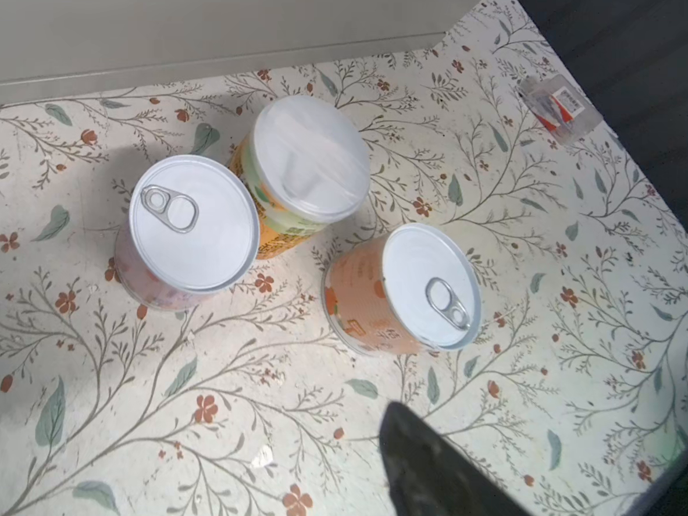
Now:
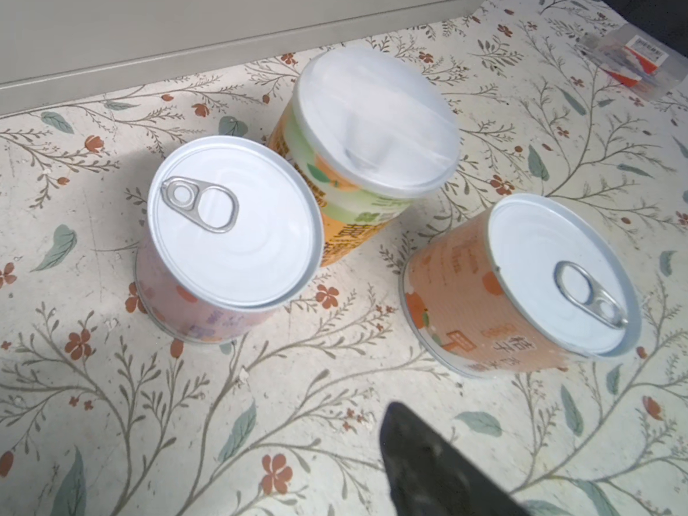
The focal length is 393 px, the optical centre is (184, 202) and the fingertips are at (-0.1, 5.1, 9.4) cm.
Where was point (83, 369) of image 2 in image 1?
[68, 321]
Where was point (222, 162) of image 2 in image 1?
[191, 175]
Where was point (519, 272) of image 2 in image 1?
[399, 283]
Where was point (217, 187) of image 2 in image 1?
[184, 196]
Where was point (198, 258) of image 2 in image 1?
[163, 250]
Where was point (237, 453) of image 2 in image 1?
[179, 392]
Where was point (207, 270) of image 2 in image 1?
[169, 259]
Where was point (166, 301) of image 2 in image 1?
[136, 277]
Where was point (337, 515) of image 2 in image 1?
[245, 440]
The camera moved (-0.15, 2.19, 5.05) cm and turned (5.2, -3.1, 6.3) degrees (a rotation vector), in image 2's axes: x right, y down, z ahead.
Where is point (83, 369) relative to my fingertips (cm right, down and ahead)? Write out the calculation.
Match in image 1: (68, 321)
Lens distortion: small
Corrected for the turn = (68, 321) rotated by (-5.2, 3.1, -6.3) degrees = (103, 370)
Disparity in x = 103 - 83 = 20 px
Pixels from centre = 103 - 184 = -81 px
Depth = (focal length * move right - pixels from centre * move ahead) / disparity = (393 * (-0.15) - (-81) * 5.05) / 20 = (-58.95 - (-409.05)) / 20 = 350.1 / 20 = 17.5 cm
Right of the camera ≈ -4.5 cm
Down from the camera ≈ 7.0 cm
Offset = (right, down, depth) - fingertips = (-4.5, 7.0, 17.5) - (-0.1, 5.1, 9.4) = (-4.4, 1.9, 8.1) cm
Would the fingertips close on that exact spot? no
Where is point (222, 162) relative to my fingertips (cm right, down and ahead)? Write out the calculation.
Match in image 1: (191, 175)
Lens distortion: small
Corrected for the turn = (191, 175) rotated by (-5.2, 3.1, -6.3) degrees = (211, 209)
Disparity in y = 209 - 162 = 47 px
Pixels from centre = 209 - 202 = 7 px
Depth = (focal length * move down - pixels from centre * move ahead) / disparity = (393 * 2.19 - 7 * 5.05) / 47 = (860.67 - 35.35) / 47 = 825.32 / 47 = 17.6 cm
Right of the camera = (x - centre x) * depth / focal length = (222 - 184) * 17.6 / 393 = 1.7 cm
Down from the camera = (y - centre y) * depth / focal length = (162 - 202) * 17.6 / 393 = -1.8 cm
Offset = (right, down, depth) - fingertips = (1.7, -1.8, 17.6) - (-0.1, 5.1, 9.4) = (1.8, -6.9, 8.2) cm
Would the fingertips close on that exact spot? no
